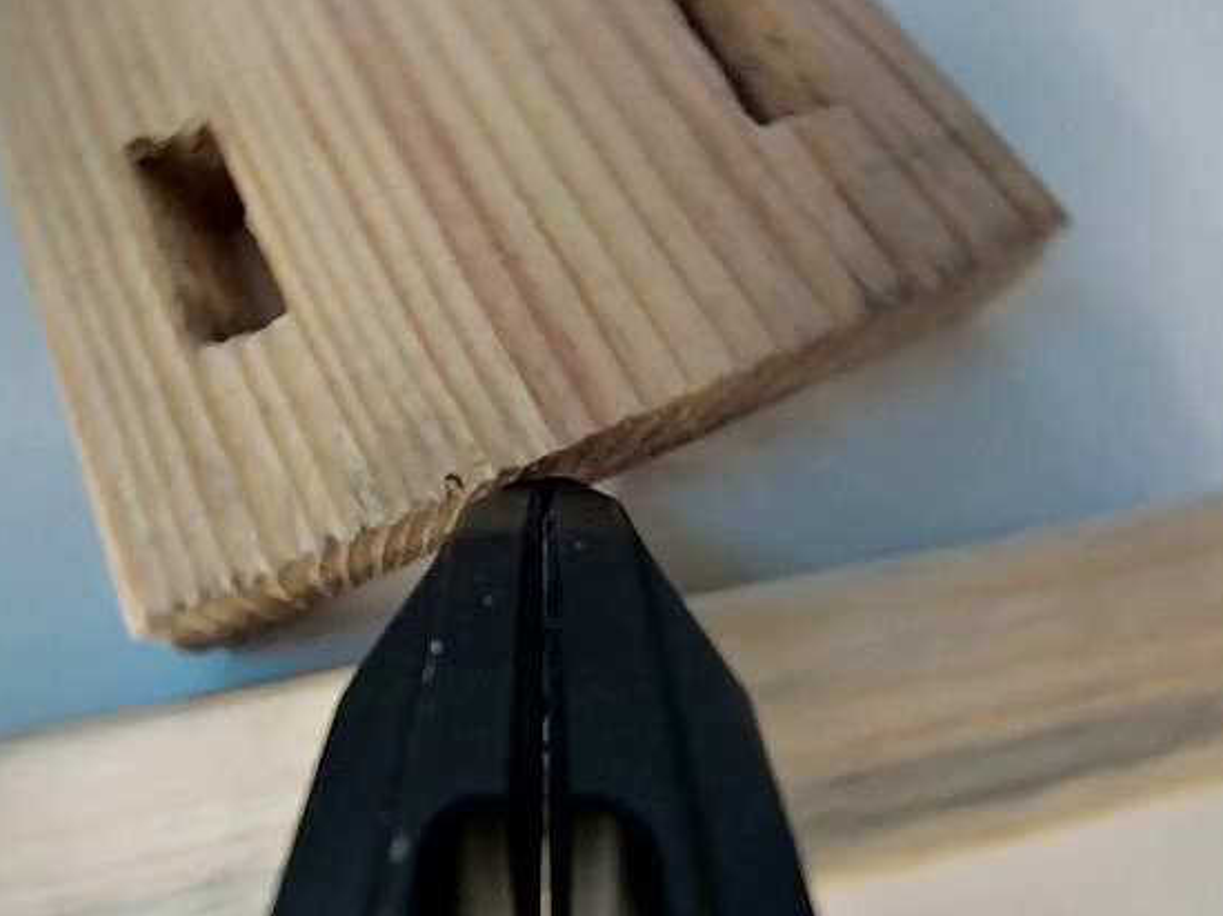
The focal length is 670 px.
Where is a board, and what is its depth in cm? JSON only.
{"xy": [425, 196], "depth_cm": 10.2}
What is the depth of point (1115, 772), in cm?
8.2
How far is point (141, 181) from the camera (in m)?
0.108
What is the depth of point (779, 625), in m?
0.087
